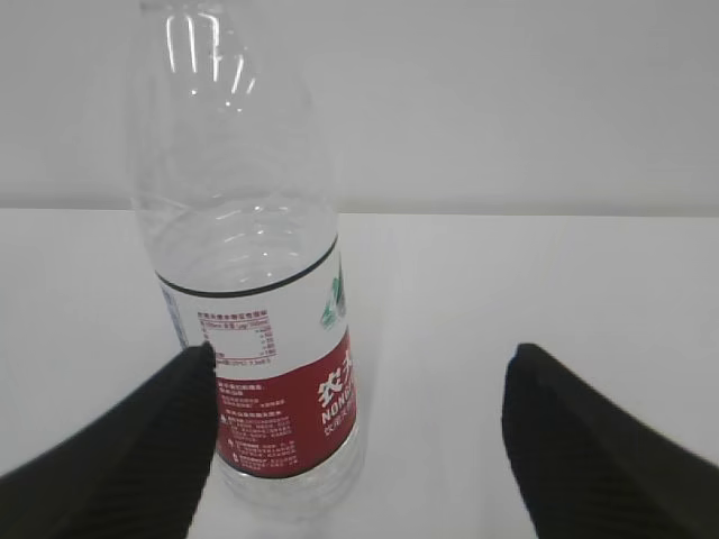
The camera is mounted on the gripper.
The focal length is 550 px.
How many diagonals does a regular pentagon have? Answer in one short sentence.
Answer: A regular pentagon has five diagonals.
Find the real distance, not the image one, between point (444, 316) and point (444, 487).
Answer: 4.5 inches
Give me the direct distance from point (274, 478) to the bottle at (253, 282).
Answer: 3.5 inches
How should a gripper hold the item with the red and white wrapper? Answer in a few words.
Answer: Gently around its sides, without squeezing hard.
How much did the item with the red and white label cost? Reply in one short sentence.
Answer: The photo doesn't show what it cost, so I can't tell.
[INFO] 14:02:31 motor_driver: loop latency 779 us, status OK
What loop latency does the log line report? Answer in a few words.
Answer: 779 us
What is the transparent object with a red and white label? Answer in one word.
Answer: Bottle
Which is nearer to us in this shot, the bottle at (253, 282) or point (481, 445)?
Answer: the bottle at (253, 282)
